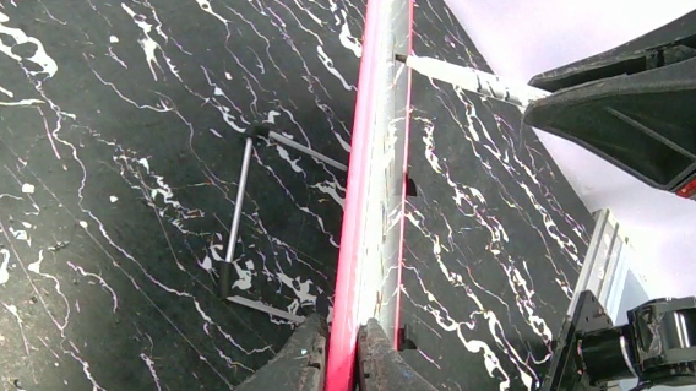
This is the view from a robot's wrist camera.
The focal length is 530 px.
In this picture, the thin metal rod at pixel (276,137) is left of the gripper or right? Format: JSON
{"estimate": "left"}

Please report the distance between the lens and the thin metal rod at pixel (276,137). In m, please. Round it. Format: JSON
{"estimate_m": 0.44}

